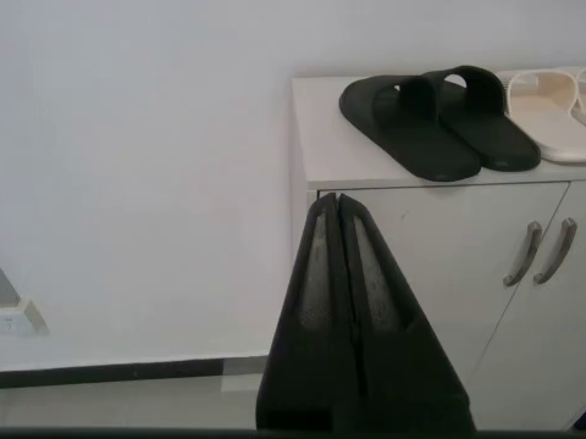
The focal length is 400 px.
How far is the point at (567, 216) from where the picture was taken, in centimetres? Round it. around 33 centimetres
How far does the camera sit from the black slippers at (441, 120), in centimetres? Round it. around 35 centimetres
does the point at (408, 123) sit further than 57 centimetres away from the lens nope
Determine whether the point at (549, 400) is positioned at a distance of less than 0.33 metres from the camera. nope
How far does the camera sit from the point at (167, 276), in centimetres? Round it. around 66 centimetres
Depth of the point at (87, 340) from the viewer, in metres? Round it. around 0.75 metres
